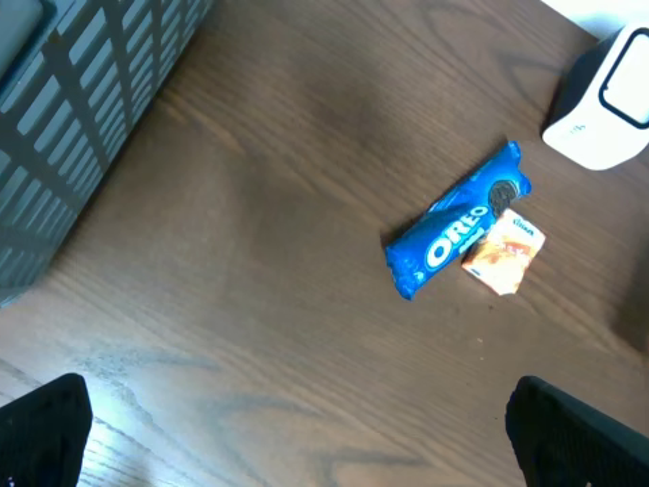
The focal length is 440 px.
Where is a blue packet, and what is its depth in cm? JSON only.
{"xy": [457, 222], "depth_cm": 40.9}
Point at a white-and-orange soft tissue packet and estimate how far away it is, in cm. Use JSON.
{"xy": [499, 259], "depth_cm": 42.2}
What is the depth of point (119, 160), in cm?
38.0
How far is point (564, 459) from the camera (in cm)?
7.8
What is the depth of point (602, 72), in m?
0.425
